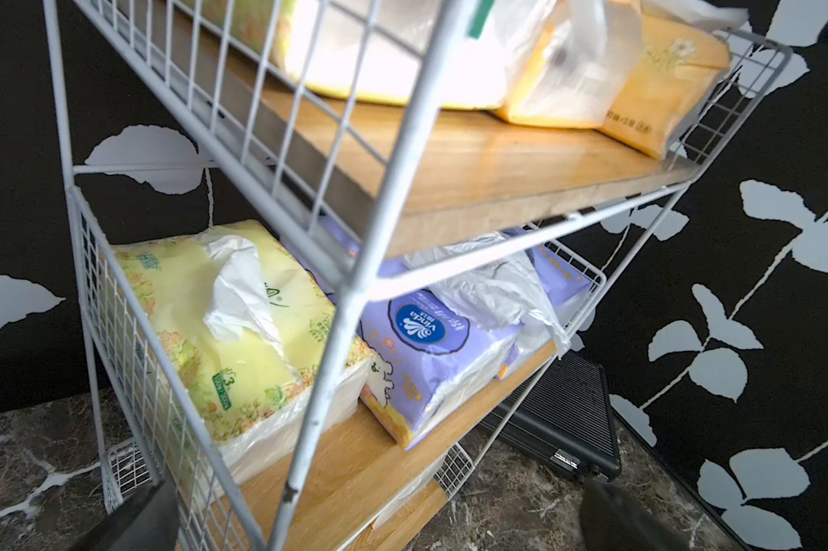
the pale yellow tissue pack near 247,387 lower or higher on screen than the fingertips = Higher.
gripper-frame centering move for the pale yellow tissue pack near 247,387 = 2.3 in left and 1.0 in down.
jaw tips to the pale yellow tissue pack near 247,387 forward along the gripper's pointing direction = 2.6 in.
